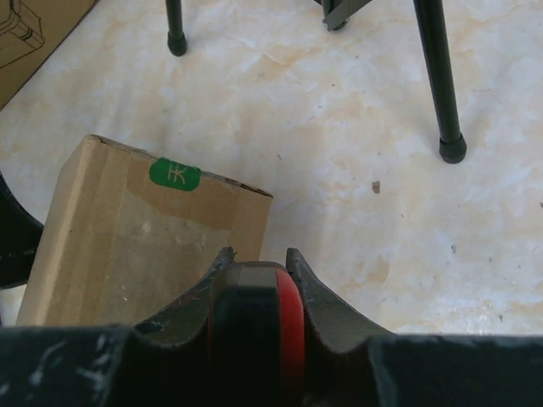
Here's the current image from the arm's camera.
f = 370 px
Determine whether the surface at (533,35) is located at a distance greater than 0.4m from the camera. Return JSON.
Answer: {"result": false}
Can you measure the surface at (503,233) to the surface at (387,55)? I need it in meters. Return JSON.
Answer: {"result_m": 0.173}
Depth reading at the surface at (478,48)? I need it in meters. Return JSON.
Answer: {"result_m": 0.296}
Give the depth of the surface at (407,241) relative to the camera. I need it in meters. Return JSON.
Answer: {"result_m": 0.283}
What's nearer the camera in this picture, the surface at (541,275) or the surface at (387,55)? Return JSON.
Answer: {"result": "surface at (541,275)"}
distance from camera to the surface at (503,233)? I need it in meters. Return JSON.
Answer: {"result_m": 0.267}
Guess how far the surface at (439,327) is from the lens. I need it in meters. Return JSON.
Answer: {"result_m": 0.266}
